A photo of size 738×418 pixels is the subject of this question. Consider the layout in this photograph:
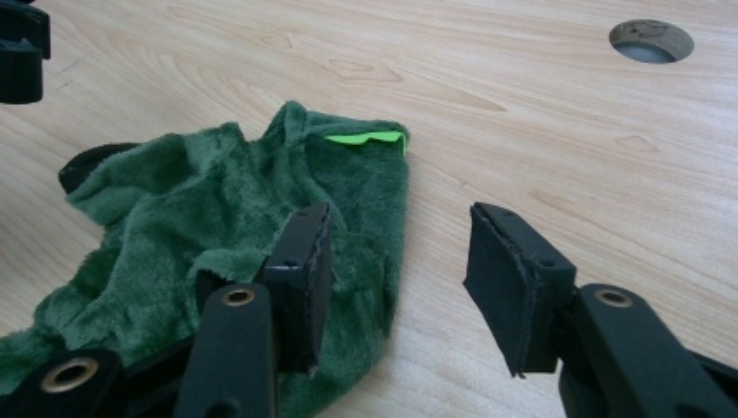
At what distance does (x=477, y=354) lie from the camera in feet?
0.516

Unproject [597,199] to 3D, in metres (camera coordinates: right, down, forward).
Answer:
(0.117, -0.005, 0.191)

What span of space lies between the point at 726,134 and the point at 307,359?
0.253 m

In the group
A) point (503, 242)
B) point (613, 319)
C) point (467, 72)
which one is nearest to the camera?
point (613, 319)

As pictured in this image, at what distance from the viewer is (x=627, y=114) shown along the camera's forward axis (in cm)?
22.0

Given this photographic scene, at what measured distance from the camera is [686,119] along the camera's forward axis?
8.38 inches

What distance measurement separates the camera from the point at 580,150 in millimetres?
209

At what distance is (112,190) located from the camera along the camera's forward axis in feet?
0.600

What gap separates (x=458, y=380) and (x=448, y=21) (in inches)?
10.11

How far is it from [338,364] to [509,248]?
0.080 m

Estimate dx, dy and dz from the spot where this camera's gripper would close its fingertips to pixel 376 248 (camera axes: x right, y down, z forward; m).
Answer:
(-0.005, 0.010, 0.048)

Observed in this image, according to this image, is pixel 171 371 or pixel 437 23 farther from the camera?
pixel 437 23

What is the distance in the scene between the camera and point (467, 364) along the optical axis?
156 mm

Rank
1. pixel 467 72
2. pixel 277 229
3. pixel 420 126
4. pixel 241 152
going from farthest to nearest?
pixel 467 72 > pixel 420 126 > pixel 241 152 > pixel 277 229

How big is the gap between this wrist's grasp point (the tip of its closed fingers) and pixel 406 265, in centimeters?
7.4

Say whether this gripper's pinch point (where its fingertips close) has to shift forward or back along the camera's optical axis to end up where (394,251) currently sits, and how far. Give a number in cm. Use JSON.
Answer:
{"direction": "forward", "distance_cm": 5.8}

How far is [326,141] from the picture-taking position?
0.642 feet

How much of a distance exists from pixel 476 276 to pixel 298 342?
48 millimetres

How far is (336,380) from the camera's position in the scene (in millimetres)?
133

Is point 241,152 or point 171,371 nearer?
point 171,371

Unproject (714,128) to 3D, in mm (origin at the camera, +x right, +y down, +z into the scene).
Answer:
(191, -44, 208)

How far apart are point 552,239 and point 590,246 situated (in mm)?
17

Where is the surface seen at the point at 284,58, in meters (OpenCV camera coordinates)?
(-0.064, -0.115, 0.290)

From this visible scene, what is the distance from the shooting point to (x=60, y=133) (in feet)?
0.889

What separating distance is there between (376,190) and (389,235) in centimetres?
2.3

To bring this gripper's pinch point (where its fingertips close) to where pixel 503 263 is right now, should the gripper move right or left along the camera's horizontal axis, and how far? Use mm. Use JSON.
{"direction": "right", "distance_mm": 21}

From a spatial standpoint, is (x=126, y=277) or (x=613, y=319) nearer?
(x=613, y=319)
